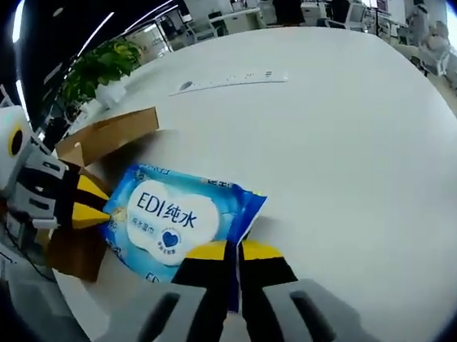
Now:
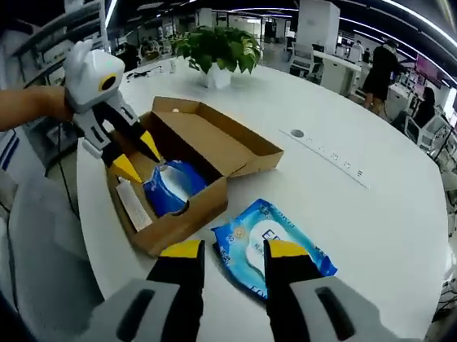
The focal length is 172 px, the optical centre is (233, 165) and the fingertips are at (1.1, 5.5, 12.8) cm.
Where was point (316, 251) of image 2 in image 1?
[213, 186]
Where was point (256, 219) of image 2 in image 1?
[131, 190]
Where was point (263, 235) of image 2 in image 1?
[138, 204]
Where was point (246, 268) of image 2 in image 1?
[137, 253]
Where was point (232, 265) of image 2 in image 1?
[125, 255]
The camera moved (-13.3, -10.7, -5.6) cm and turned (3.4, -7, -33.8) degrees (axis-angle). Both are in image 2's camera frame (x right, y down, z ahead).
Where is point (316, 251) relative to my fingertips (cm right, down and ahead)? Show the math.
In image 1: (213, 186)
Lens distortion: too large to triangulate
Depth ≈ 20.9 cm
Right of the camera ≈ 12.2 cm
Down from the camera ≈ 12.7 cm
From the fingertips = (right, down, depth) - fingertips = (12.2, 12.7, 20.9) - (1.1, 5.5, 12.8) = (11.1, 7.2, 8.1) cm
Would the fingertips close on that exact spot? no
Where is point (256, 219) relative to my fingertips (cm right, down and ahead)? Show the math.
In image 1: (131, 190)
Lens distortion: too large to triangulate
Depth ≈ 24.7 cm
Right of the camera ≈ 3.4 cm
Down from the camera ≈ 8.1 cm
From the fingertips = (right, down, depth) - fingertips = (3.4, 8.1, 24.7) - (1.1, 5.5, 12.8) = (2.3, 2.6, 11.9) cm
Would the fingertips close on that exact spot? no
